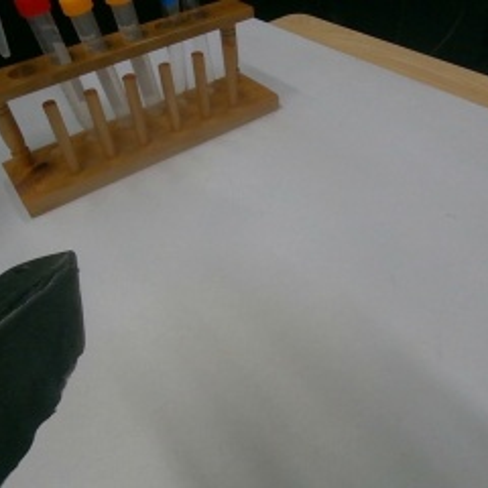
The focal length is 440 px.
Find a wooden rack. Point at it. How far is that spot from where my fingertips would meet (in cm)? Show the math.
Where the fingertips would meet: at (286, 269), depth ~ 11.2 cm
Wooden rack: at (59, 171), depth ~ 34.8 cm
Forward = object depth - fingertip depth = 34.8 - 11.2 = 23.6 cm
Right of the fingertips ~ -16.0 cm
Down from the fingertips ~ -6.3 cm
Distance = sqrt(forward**2 + right**2 + down**2) = sqrt(23.6**2 + (-16.0)**2 + (-6.3)**2) = 29.2 cm
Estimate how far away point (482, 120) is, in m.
0.388
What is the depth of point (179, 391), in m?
0.229
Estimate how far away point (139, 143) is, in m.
0.368
